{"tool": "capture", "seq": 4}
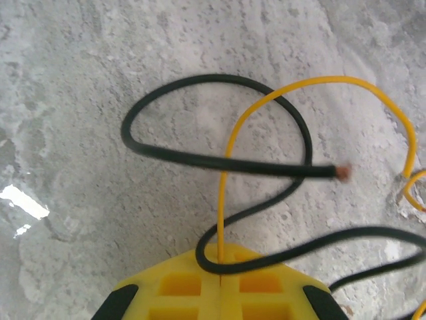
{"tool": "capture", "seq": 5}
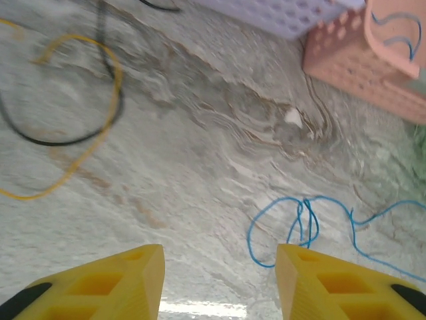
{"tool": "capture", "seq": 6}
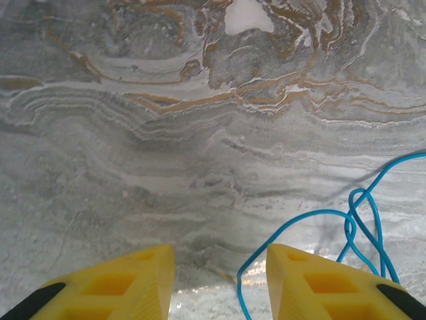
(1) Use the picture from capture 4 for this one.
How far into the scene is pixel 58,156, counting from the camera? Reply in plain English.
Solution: It's roughly 7.7 centimeters from the lens.
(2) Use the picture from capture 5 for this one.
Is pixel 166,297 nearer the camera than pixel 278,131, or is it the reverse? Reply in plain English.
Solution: That would be pixel 166,297.
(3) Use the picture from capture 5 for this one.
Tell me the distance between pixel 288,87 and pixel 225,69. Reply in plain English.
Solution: It's about 6.9 centimeters.
